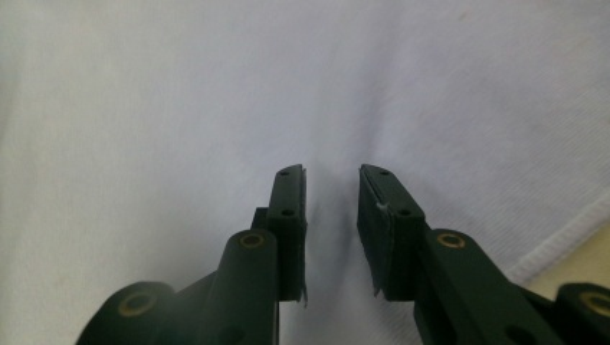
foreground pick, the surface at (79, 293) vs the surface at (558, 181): surface at (558, 181)
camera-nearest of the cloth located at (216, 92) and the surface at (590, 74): surface at (590, 74)
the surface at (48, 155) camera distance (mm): 202
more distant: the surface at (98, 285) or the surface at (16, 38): surface at (16, 38)
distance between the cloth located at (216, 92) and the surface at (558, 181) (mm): 165
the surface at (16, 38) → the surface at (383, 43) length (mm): 288
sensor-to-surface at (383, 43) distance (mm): 155
